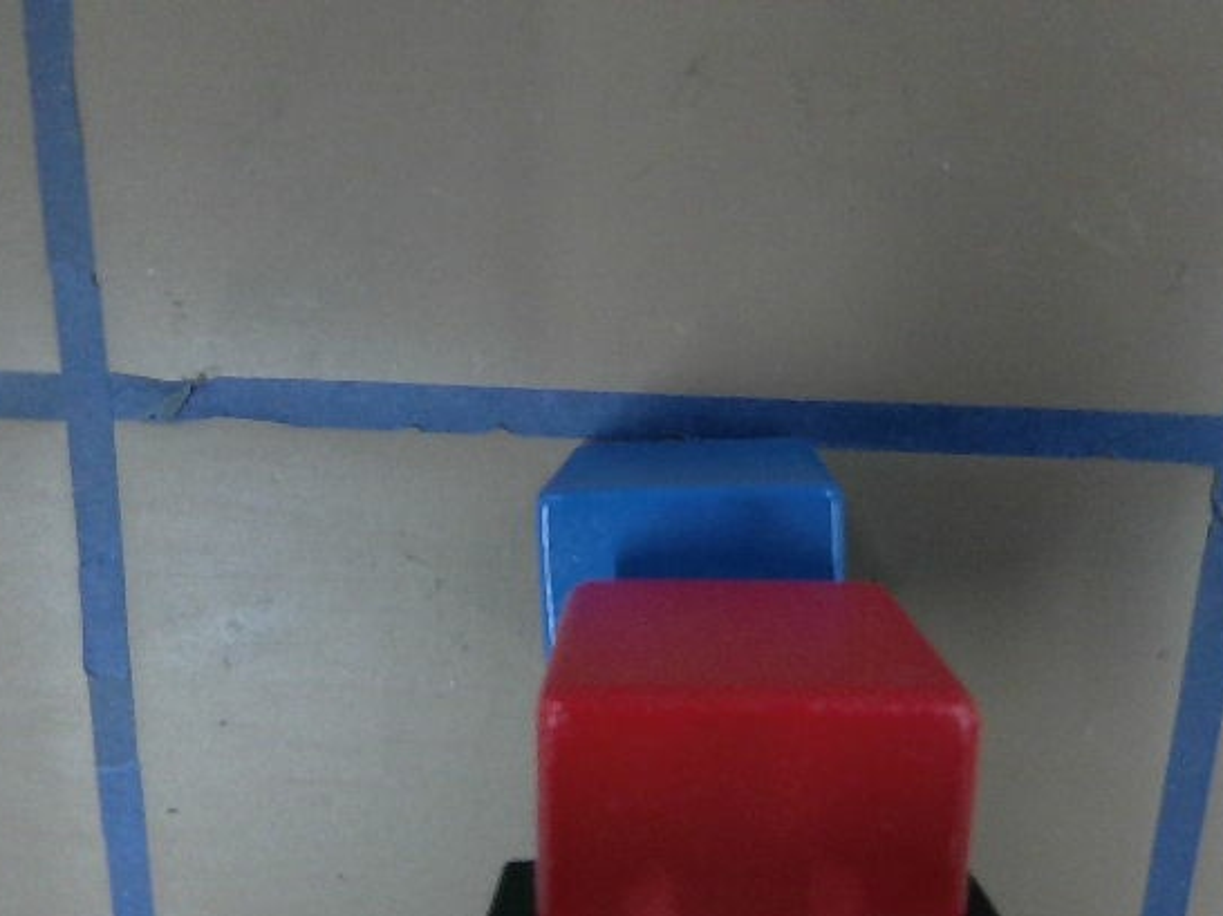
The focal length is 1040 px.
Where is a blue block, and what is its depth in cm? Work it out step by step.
Pixel: (695, 534)
Opposite edges: (541, 553), (833, 482)
Apparent size = √((833 − 541)² + (553 − 482)²) = 301 px
Actual size ≈ 4.9 cm
Depth = focal length × actual size / apparent size = 1040 × 4.9 / 301 = 16.9 cm
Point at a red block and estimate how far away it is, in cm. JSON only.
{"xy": [753, 854], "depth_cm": 11.7}
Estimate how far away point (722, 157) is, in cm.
20.0
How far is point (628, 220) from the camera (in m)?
0.20
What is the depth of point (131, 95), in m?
0.20
